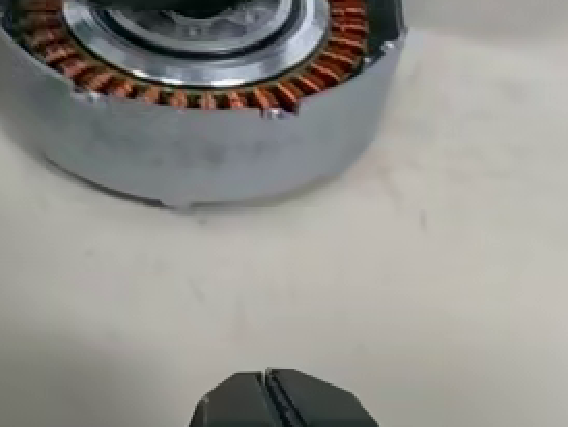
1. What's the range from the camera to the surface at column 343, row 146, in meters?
The camera is 0.180 m from the surface at column 343, row 146.
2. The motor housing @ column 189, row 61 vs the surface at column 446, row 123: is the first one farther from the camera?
no
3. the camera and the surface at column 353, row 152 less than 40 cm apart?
yes
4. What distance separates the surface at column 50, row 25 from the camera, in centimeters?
Approximately 17.0 cm.
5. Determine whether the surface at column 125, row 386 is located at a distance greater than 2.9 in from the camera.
yes
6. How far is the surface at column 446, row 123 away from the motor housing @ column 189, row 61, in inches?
I get 2.6 in.
